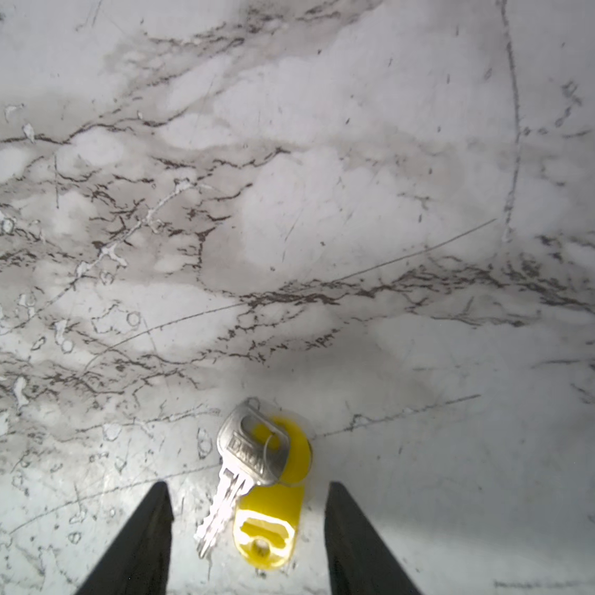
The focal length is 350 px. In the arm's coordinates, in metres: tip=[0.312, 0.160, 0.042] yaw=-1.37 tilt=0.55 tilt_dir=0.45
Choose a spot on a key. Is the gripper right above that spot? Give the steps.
Key: pixel (253, 458)
Going straight down, the gripper lands at: (258, 464)
Offset right in the picture ≈ -0.002 m
Offset up in the picture ≈ 0.000 m
Picture right, in the arm's axes = (cos(yaw), sin(yaw)) = (cos(-1.37), sin(-1.37)) = (0.199, -0.980)
Picture up, in the arm's axes = (-sin(yaw), cos(yaw)) = (0.980, 0.199)
Move = offset right × picture right + offset up × picture up = -0.002 × (0.199, -0.980) + 0.000 × (0.980, 0.199) = (0.000, 0.002) m
Goal = tip + move = (0.312, 0.160) + (0.000, 0.002) = (0.312, 0.162) m
Length of the move = √(0.000² + 0.002²) = 0.002 m
Lined up (within 0.02 m)? 0.002 < 0.02, so yes
